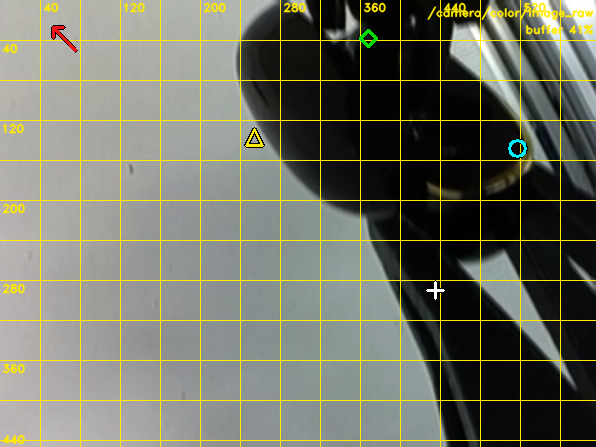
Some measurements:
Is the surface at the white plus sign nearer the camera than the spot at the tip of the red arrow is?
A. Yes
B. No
A
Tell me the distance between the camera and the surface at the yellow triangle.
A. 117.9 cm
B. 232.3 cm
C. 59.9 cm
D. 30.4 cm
D
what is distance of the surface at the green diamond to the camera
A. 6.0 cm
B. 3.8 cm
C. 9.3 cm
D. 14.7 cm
C
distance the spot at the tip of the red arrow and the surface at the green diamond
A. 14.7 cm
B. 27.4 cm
B
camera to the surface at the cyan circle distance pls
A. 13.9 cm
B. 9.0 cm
B
